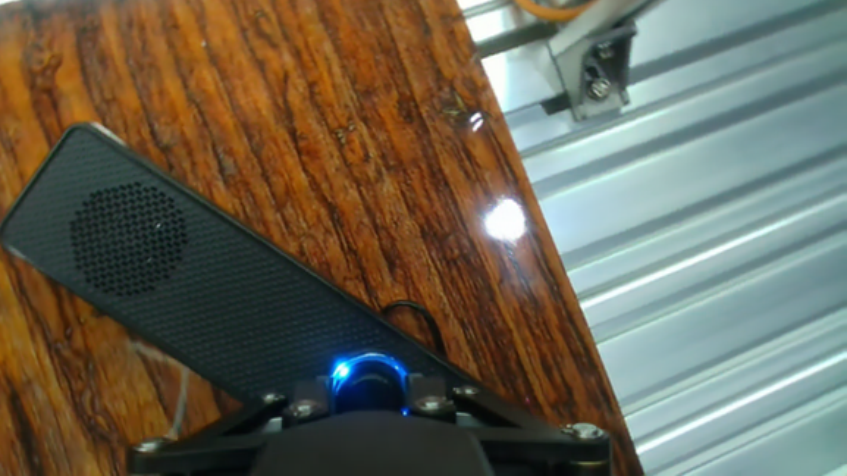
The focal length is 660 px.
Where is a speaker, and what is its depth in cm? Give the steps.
Pixel: (107, 225)
Opposite edges: (191, 366), (272, 245)
Span in pixels = √((272 − 191)² + (366 − 245)²) = 146 px
Physical span ≈ 5.5 cm
Depth = focal length × physical span / span in pixels = 660 × 5.5 / 146 = 24.9 cm
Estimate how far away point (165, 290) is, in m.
0.26
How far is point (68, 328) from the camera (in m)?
0.31
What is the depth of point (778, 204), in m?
0.37
